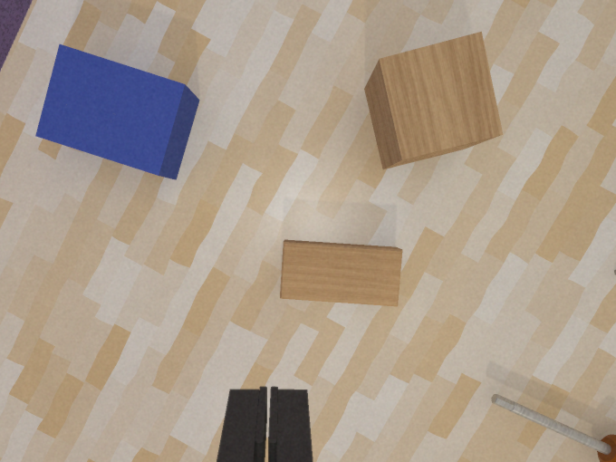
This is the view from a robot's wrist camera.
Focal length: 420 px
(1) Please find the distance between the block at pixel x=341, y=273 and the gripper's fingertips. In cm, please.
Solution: The distance from the fingertips to the block at pixel x=341, y=273 is 11.1 centimetres.
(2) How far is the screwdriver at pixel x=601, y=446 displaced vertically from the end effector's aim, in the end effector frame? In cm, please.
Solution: The tool-frame vertical offset from the gripper line to the screwdriver at pixel x=601, y=446 comes out to 9.8 centimetres down.
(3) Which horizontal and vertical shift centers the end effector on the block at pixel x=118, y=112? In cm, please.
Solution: In its own frame, the gripper should go toward the block at pixel x=118, y=112 by 7.4 centimetres to the left and 6.6 centimetres up.
